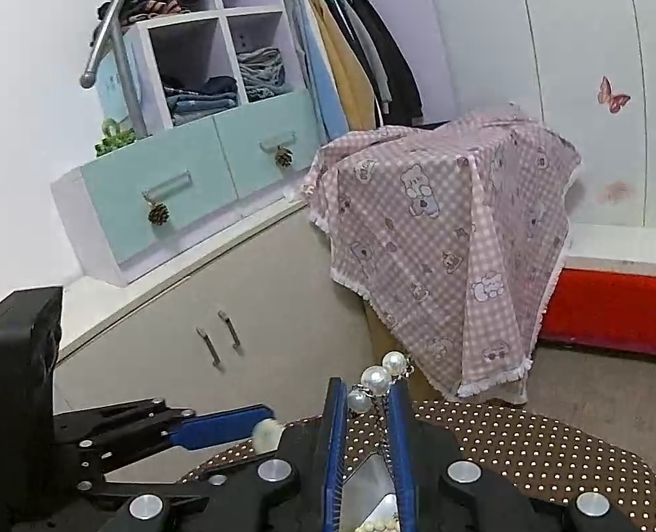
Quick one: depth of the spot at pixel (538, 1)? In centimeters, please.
111.2

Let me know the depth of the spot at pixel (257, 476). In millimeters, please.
74

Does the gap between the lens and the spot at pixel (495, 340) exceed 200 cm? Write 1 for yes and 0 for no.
0

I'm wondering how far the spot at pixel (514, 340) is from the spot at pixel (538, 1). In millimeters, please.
1167

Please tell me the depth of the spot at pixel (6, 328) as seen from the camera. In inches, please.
4.5

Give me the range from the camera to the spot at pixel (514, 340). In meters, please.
0.914

